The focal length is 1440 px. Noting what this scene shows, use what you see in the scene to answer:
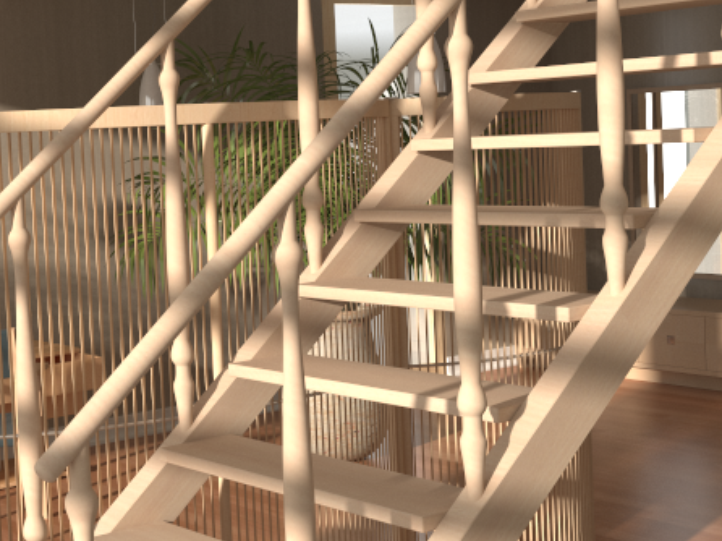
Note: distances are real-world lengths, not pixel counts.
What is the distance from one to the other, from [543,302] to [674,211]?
33cm

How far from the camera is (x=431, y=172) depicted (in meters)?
3.86

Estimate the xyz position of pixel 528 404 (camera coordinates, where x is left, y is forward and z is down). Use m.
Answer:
(-0.32, 2.83, 0.26)

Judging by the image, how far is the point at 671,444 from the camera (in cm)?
706

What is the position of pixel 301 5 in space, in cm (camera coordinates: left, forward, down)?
(15, 357, -66)

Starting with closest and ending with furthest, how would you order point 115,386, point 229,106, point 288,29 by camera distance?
point 115,386
point 229,106
point 288,29

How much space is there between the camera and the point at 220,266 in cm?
227

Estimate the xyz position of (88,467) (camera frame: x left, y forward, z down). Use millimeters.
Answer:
(407, 2127, 295)

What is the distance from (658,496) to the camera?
20.0 feet

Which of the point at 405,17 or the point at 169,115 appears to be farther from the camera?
the point at 405,17

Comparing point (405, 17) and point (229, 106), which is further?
point (405, 17)

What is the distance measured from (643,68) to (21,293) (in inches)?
61.4

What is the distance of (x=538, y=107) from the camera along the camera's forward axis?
4.37 metres

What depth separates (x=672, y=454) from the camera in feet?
22.5

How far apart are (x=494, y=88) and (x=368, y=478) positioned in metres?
1.43

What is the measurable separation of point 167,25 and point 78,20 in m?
4.10

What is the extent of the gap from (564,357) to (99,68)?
4.91m

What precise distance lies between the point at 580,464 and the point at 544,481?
6.20 ft

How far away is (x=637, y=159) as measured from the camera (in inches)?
362

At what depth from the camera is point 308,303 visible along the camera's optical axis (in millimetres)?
3595

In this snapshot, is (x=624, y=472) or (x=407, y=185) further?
(x=624, y=472)

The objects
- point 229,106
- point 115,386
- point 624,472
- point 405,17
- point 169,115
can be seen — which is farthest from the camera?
point 405,17

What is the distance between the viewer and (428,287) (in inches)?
133
